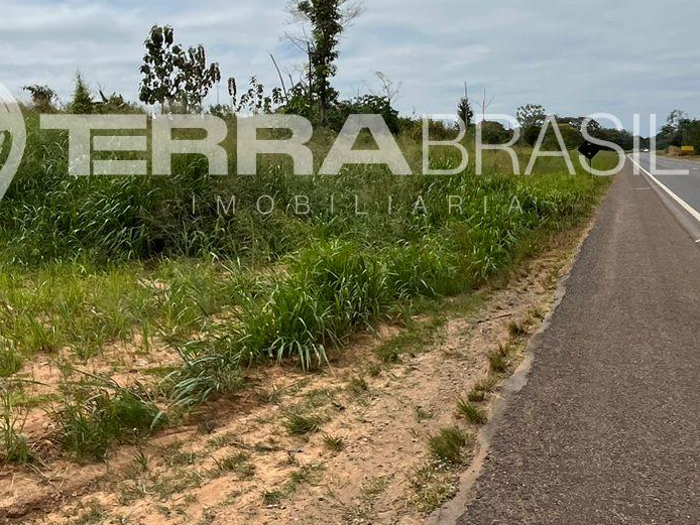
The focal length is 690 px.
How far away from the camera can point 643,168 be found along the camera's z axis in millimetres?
40994

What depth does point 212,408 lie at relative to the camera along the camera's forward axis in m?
4.02

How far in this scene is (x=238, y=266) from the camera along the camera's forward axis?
6.82 meters

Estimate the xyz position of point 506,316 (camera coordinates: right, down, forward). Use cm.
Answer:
(128, 41, 611)

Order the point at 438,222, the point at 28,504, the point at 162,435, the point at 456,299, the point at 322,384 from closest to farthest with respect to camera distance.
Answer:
the point at 28,504 < the point at 162,435 < the point at 322,384 < the point at 456,299 < the point at 438,222

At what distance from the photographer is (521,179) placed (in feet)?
51.3

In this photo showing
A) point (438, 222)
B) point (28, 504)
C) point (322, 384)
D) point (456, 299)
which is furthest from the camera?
point (438, 222)

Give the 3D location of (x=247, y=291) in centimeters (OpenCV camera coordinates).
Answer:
(-87, 21, 575)

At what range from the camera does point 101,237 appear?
27.0 feet

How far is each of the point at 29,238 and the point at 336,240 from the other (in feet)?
12.6

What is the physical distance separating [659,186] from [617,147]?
16874 millimetres

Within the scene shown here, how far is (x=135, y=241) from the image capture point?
8.28 m

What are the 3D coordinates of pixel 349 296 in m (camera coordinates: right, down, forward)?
(-0.03, 0.25, 5.80)

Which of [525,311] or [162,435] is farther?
[525,311]

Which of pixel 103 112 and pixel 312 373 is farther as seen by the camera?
pixel 103 112

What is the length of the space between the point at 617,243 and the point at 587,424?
718cm

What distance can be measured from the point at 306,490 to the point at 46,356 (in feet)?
7.75

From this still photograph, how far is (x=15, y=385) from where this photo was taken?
394cm

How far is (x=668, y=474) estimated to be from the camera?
3.13 m

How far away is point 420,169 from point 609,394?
8.25m

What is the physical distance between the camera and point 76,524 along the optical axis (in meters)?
2.74

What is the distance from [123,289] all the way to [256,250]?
6.32ft

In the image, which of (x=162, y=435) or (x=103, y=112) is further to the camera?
(x=103, y=112)
